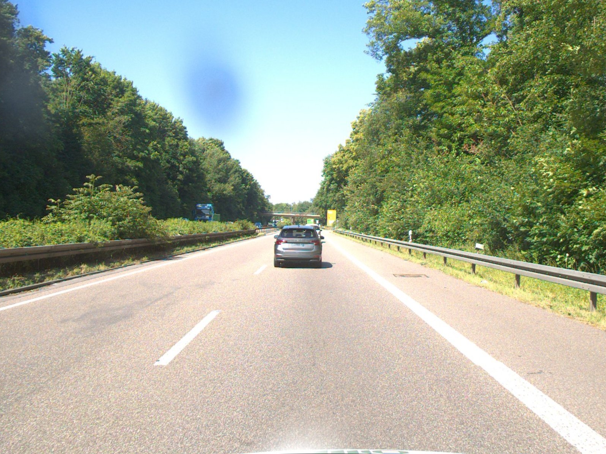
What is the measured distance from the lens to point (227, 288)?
48.1 feet

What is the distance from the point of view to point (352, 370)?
21.6ft

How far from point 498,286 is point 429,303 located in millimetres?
3581

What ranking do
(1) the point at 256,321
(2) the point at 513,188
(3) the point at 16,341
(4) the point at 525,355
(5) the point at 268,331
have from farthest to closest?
(2) the point at 513,188 > (1) the point at 256,321 > (5) the point at 268,331 > (3) the point at 16,341 > (4) the point at 525,355

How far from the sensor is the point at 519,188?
57.5 feet

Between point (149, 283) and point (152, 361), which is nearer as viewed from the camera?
point (152, 361)

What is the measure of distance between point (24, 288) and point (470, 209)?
20.5 metres

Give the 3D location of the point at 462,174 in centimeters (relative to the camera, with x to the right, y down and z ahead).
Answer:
(863, -272, 3282)

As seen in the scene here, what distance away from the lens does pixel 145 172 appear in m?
80.5

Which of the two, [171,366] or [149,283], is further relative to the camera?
[149,283]

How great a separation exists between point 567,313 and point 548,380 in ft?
17.4

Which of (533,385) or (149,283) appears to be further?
(149,283)

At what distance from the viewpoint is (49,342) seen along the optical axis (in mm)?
7909

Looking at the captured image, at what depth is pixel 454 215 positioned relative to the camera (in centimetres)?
2793

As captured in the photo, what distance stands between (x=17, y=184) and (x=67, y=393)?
47880 millimetres

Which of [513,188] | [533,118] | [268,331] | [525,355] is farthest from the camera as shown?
[533,118]

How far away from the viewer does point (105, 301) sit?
11.9m

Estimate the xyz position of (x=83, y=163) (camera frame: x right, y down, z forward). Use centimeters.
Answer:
(-2356, -651, 6679)

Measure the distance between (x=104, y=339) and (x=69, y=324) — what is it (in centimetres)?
143

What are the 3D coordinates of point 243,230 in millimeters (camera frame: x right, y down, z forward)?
(-6048, 395, 62661)

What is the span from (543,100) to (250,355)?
20632 millimetres

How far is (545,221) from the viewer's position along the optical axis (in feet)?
52.4

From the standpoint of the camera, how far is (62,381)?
6.06m
